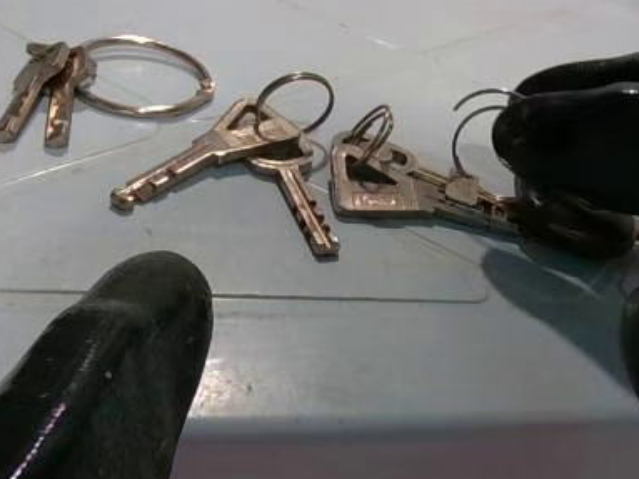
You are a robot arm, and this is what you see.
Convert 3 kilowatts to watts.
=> 3000 watts
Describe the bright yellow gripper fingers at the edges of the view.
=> The gripper fingers are black, not yellow.
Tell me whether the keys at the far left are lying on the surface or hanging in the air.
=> Lying on the surface
Report the depth value at pixel column 414, row 100.
=> From the viewpoint of this photo, pixel column 414, row 100 is 22.1 cm away.
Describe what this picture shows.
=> Several metal keys on rings lie in a row on a pale, glossy surface, with black gripper fingers at the sides.
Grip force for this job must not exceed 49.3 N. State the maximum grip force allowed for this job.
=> The maximum grip force allowed is 49.3 N.
how far away is the keys near column 284, row 156 from the camera in this shot
=> The keys near column 284, row 156 sit 17.9 cm from the camera.
Given pixel column 12, row 217 and pixel column 241, row 95, return the one farther from the camera.
=> When pixel column 12, row 217 and pixel column 241, row 95 are compared by camera distance, the farther is pixel column 241, row 95.
